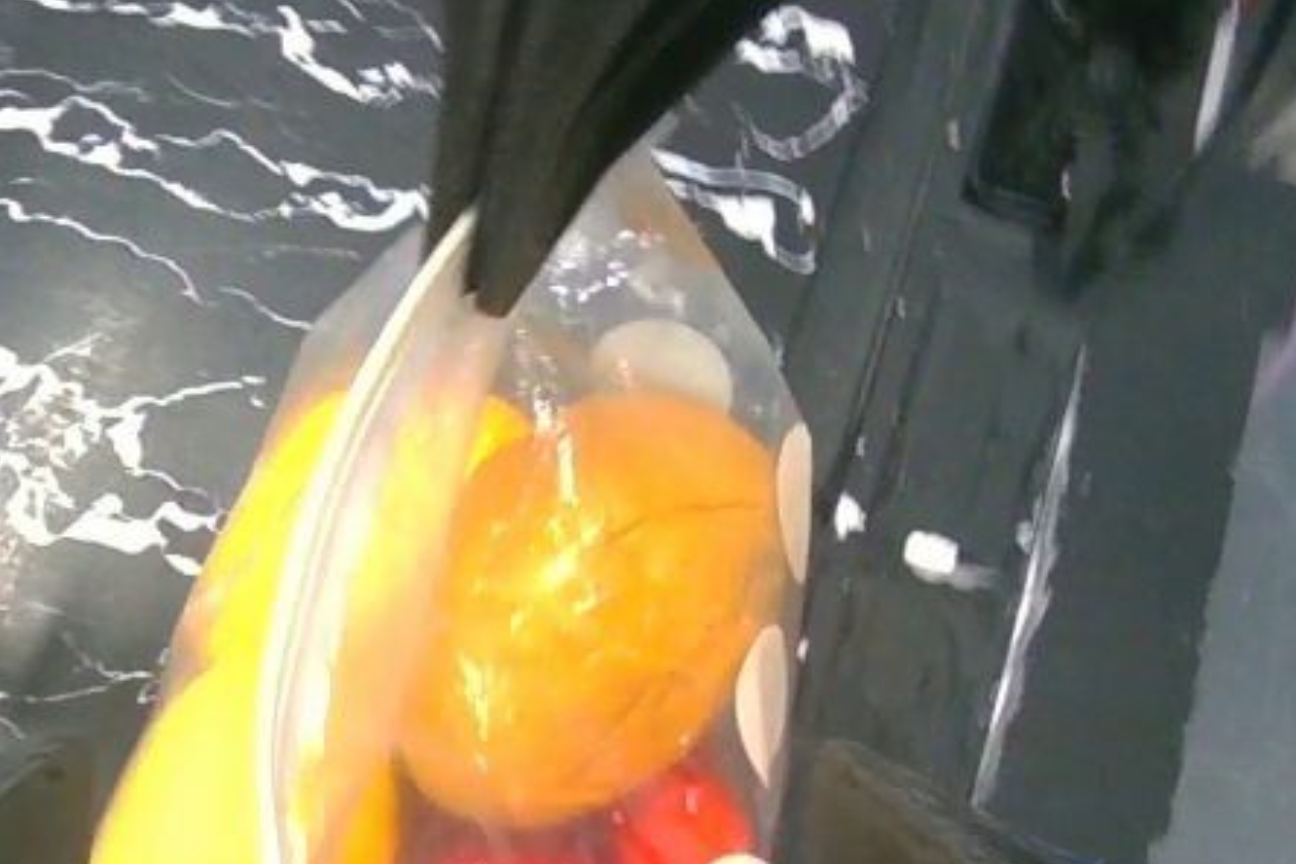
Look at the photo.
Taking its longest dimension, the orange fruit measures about 7.5 cm.
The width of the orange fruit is 5.2 cm.
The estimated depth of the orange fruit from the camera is 20.2 cm.
